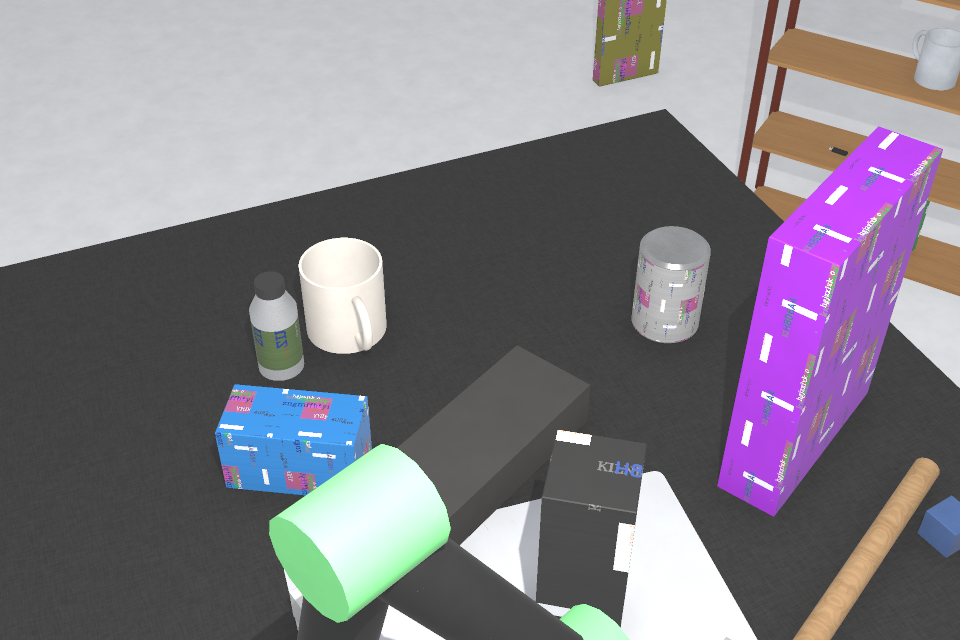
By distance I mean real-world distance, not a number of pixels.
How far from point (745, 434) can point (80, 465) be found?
0.637 m

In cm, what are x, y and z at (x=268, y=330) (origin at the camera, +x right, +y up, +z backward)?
(-21.4, -1.1, -118.5)

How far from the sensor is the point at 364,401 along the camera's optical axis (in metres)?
1.101

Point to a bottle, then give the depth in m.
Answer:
(276, 328), 1.184 m

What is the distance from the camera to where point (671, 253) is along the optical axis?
3.998 ft

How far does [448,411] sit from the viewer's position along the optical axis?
44.20 inches

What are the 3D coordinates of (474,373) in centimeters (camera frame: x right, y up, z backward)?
(-0.6, -5.7, -124.1)

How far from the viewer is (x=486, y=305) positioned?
1324 mm

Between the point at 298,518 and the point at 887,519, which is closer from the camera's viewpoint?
the point at 298,518

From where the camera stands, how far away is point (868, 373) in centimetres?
117.8

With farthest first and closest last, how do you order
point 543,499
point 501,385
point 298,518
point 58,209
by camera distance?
point 58,209, point 501,385, point 543,499, point 298,518

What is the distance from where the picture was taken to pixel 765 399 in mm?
1022

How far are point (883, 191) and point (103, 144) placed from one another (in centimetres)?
224.5

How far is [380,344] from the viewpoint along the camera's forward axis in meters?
1.275

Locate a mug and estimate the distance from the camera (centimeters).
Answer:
(344, 307), 122.1 centimeters

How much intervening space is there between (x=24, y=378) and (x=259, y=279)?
11.20 inches

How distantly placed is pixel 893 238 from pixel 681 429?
29.2 cm

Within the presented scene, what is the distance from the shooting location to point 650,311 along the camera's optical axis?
1252 mm

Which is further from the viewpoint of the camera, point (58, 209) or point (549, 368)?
point (58, 209)
